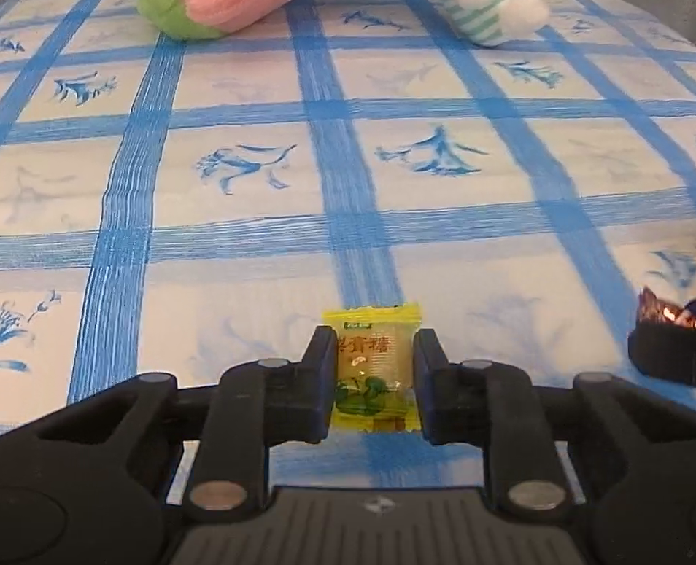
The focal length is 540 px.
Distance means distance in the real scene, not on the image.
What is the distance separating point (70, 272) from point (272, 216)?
102 mm

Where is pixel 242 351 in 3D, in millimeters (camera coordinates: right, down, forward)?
(-42, 28, 213)

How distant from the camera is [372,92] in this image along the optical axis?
13.72 inches

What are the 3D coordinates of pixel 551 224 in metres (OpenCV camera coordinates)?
(0.106, -0.029, 0.271)

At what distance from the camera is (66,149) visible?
29.0 cm

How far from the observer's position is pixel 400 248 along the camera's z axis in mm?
255

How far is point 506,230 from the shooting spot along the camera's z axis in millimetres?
266

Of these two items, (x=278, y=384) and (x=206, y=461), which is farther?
(x=278, y=384)

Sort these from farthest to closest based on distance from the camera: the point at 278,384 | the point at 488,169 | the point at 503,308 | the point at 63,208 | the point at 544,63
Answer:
the point at 544,63
the point at 488,169
the point at 63,208
the point at 503,308
the point at 278,384

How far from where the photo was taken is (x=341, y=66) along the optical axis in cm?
37.3

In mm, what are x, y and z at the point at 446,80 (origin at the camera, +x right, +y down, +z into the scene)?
(70, -144, 368)

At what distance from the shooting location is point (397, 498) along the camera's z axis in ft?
0.211

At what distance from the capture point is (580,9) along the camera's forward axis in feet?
1.690

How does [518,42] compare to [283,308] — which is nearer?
[283,308]

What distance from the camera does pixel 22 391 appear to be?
18.9 centimetres

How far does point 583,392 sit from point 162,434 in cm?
7.3

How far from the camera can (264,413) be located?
87mm

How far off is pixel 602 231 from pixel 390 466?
0.572 ft

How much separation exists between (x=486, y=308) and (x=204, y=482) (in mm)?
184

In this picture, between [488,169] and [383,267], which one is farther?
[488,169]

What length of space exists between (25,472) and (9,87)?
1.274 ft

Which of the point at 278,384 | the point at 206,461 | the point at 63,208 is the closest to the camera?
the point at 206,461

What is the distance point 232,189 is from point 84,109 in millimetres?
140
